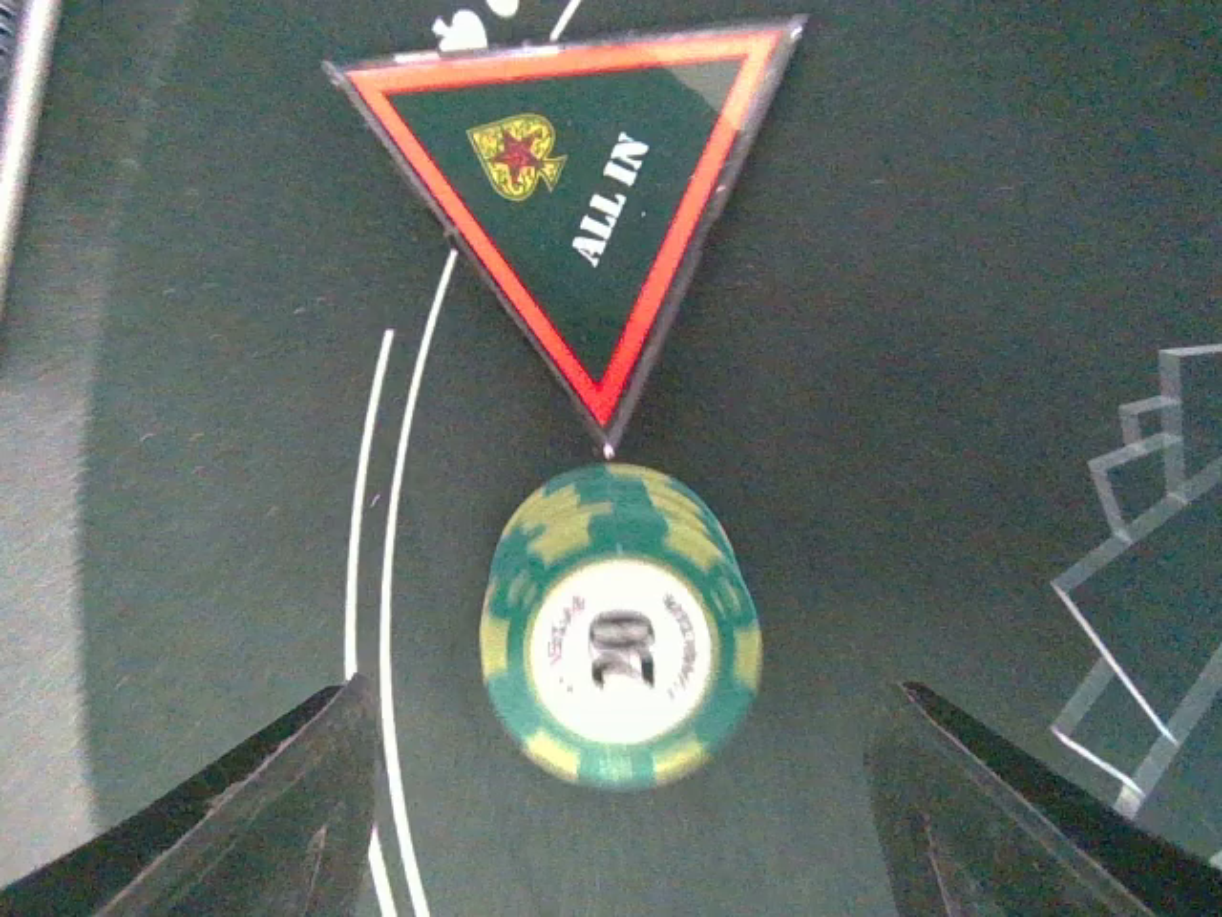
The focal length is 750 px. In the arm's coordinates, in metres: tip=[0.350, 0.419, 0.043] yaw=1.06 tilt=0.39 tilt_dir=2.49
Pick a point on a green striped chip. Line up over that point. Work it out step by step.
Green striped chip: pixel (617, 625)
Going straight down, the gripper lands at: (620, 691)
Error right in the image ≈ 0.000 m
Error up in the image ≈ 0.009 m
Image right, in the arm's axes = (cos(yaw), sin(yaw)) = (cos(1.06), sin(1.06)) = (0.489, 0.872)
Image up, in the arm's axes = (-sin(yaw), cos(yaw)) = (-0.872, 0.489)
Move = error right · image right + error up · image up = 0.000 · (0.489, 0.872) + 0.009 · (-0.872, 0.489) = (-0.008, 0.004) m
Goal = tip + move = (0.350, 0.419) + (-0.008, 0.004) = (0.342, 0.423) m
Distance to move = √((-0.008)² + 0.004²) = 0.009 m
Already lined up (within 0.02 m)? 0.009 < 0.02, so yes
